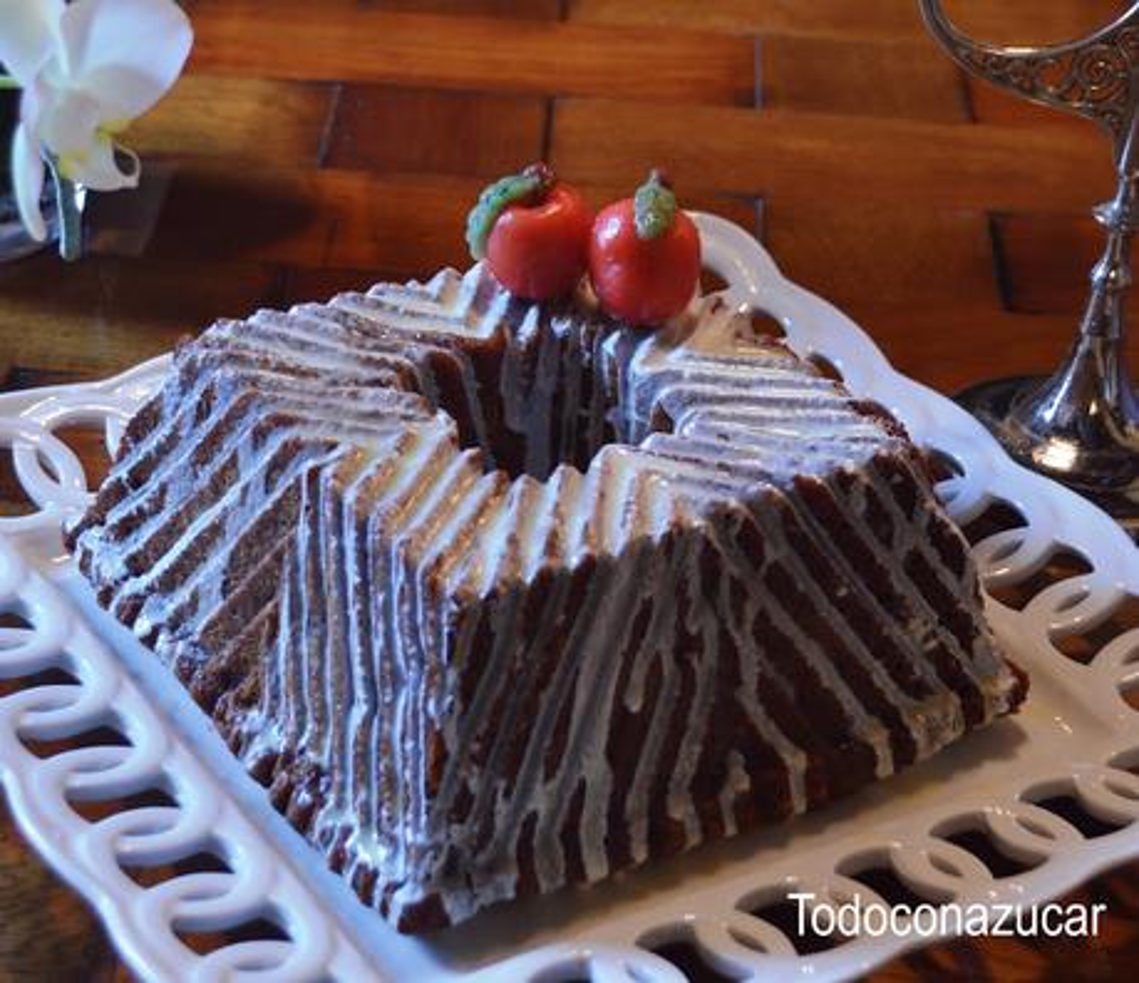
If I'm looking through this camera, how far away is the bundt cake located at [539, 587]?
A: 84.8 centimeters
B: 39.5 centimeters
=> A
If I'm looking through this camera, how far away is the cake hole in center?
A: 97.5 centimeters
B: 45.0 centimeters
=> A
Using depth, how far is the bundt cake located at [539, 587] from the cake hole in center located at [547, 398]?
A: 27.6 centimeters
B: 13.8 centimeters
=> B
